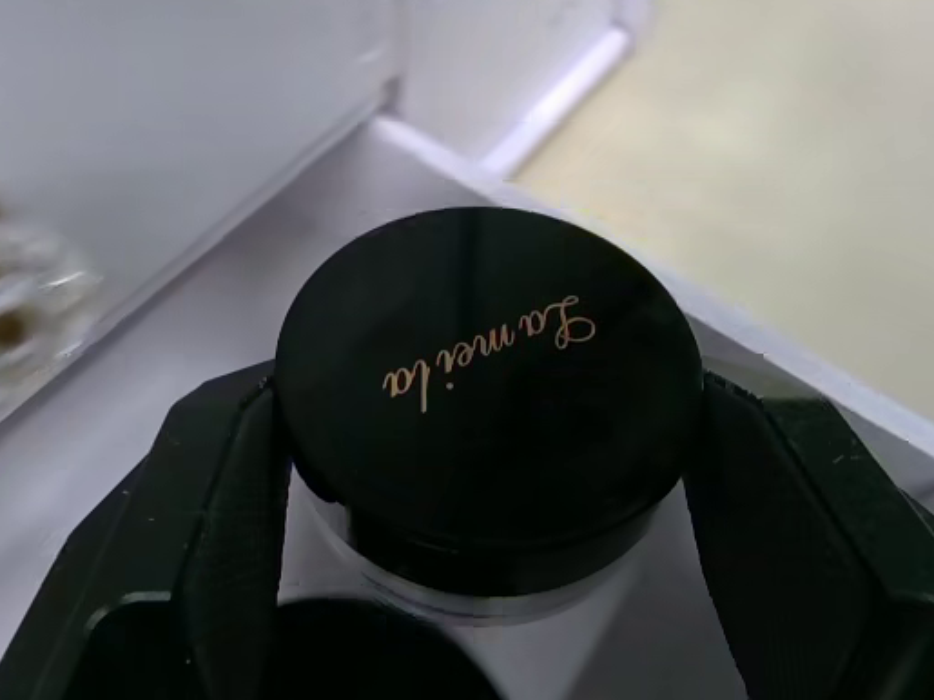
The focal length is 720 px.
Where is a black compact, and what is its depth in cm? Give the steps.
Location: (488, 376)
Opposite edges: (309, 281), (651, 509)
Apparent size = √((651 - 309)² + (509 - 281)²) = 411 px
Physical size ≈ 4.7 cm
Distance = focal length · physical size / apparent size = 720 · 4.7 / 411 = 8.2 cm
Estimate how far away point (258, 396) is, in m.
0.080
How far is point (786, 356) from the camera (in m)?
0.103
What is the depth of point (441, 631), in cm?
10.1
